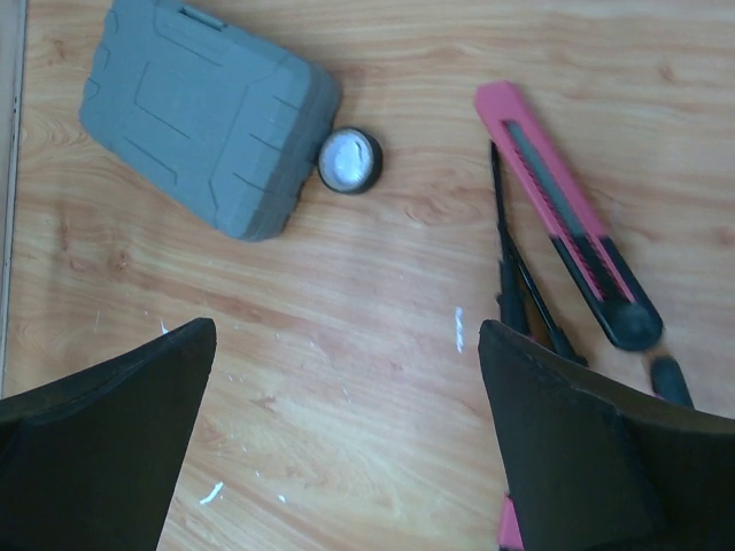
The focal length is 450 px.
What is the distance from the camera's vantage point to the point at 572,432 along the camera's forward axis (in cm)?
8.5

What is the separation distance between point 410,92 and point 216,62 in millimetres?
125

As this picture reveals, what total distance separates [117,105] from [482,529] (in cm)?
37.7

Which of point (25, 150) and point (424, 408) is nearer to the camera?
point (424, 408)

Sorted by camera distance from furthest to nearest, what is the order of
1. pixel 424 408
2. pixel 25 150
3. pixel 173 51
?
pixel 25 150
pixel 173 51
pixel 424 408

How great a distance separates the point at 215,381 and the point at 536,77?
30.7cm

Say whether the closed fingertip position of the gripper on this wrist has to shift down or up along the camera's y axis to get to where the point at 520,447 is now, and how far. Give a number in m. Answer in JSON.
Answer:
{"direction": "down", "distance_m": 0.025}

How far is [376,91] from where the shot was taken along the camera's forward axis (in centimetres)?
28.4

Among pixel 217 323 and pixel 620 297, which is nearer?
pixel 620 297

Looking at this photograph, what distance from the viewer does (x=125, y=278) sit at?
399mm

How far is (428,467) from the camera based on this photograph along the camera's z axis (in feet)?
0.899

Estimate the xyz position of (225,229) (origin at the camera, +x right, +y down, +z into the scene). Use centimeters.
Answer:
(-8.8, -2.8, 28.3)

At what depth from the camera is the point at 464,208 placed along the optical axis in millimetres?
260

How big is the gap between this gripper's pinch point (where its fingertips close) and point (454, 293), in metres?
0.130

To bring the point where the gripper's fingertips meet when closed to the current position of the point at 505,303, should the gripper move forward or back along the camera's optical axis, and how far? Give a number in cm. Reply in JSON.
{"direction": "forward", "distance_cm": 8.8}

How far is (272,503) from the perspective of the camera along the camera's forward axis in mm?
330

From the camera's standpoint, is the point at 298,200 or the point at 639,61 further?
the point at 298,200

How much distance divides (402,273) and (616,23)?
0.173 metres

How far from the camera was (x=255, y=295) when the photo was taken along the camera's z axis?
0.332 meters

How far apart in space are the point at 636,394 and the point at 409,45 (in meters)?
0.249

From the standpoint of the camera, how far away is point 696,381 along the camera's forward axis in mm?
212

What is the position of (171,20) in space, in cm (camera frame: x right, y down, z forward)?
(-12.9, -17.0, 29.7)

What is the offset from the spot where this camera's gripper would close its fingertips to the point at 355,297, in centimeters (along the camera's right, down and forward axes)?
(0.1, -0.3, 14.5)

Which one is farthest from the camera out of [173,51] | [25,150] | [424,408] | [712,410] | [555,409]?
[25,150]

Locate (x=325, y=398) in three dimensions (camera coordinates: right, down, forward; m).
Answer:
(-0.027, 0.087, 0.307)

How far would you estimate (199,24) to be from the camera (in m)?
0.286

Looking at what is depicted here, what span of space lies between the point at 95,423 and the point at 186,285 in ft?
0.972
